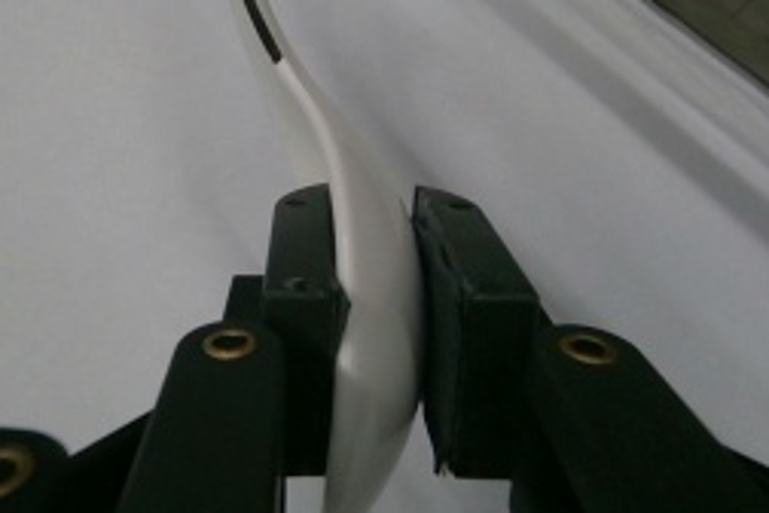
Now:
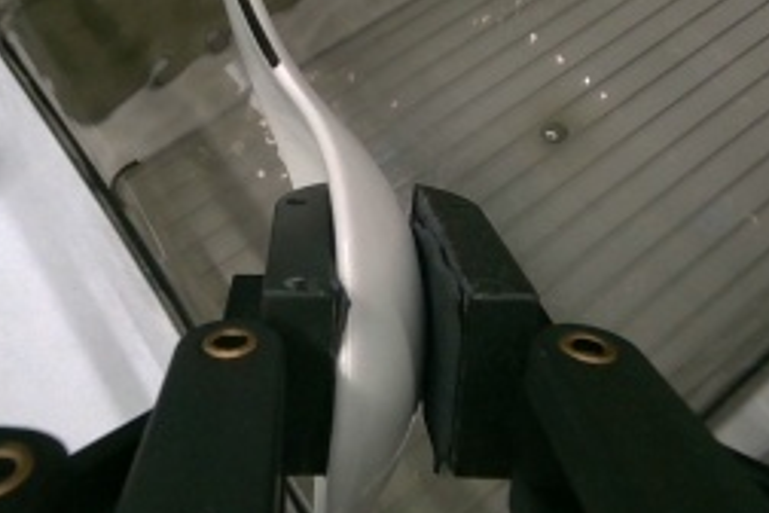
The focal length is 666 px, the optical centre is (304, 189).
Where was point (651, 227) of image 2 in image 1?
out of view
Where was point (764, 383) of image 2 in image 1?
out of view
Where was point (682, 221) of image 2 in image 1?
out of view
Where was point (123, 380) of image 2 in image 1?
out of view
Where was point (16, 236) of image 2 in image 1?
out of view
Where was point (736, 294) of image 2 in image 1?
out of view
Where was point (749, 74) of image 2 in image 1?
out of view
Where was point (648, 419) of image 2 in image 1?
on the gripper
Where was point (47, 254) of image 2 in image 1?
out of view
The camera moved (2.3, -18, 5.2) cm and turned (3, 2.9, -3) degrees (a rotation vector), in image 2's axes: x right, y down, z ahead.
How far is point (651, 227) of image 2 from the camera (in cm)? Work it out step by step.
Match in image 1: out of view, so can't triangulate
Depth: about 19.4 cm
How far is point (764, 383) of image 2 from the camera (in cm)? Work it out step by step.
Match in image 1: out of view, so can't triangulate
Depth: about 17.0 cm
